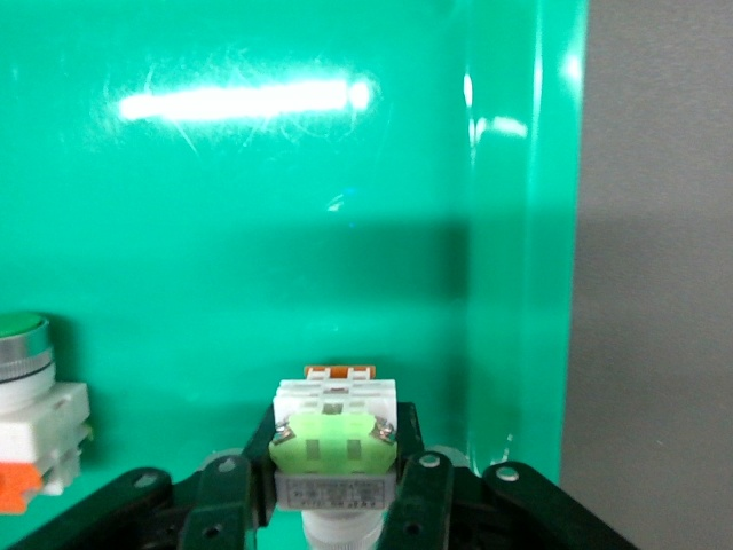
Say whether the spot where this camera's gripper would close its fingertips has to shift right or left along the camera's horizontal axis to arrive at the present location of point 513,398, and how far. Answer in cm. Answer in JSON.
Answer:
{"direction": "right", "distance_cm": 5.7}

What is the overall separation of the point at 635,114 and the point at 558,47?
0.051 meters

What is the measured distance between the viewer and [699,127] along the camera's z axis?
0.150 m

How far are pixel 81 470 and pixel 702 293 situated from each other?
0.250 metres

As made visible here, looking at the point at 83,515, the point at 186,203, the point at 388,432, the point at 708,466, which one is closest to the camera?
the point at 83,515

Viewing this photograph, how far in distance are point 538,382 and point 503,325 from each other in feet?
0.067

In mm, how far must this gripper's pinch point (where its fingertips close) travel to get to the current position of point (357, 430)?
45

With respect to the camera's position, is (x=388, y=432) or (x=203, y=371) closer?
(x=388, y=432)

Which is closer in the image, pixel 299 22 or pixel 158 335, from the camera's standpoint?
pixel 299 22

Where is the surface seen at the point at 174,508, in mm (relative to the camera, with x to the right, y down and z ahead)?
(-47, 55, 106)

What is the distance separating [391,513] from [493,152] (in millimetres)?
108

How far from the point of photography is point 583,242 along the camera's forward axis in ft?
0.521

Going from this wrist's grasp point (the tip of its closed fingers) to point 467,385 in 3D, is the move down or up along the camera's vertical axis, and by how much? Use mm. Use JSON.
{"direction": "up", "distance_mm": 22}

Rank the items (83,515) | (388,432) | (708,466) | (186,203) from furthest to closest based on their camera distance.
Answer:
(708,466) → (186,203) → (388,432) → (83,515)

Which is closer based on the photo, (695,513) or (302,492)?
(302,492)

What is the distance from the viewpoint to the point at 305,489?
128 mm

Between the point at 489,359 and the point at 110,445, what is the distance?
15.1 centimetres

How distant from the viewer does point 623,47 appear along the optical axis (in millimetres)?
144

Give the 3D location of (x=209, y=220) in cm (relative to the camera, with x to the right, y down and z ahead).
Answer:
(-5.6, -2.1, 15.5)

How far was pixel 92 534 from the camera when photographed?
0.299 ft

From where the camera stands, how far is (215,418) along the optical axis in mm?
172

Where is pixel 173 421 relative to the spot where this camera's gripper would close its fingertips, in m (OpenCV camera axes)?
(-0.066, -0.007, 0.008)

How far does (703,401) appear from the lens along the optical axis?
17.3 cm

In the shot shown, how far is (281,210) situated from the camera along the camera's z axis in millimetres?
154

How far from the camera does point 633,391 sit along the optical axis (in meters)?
0.172

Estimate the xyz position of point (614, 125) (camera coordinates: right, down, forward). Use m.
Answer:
(0.083, -0.053, 0.150)

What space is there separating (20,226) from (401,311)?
0.138 metres
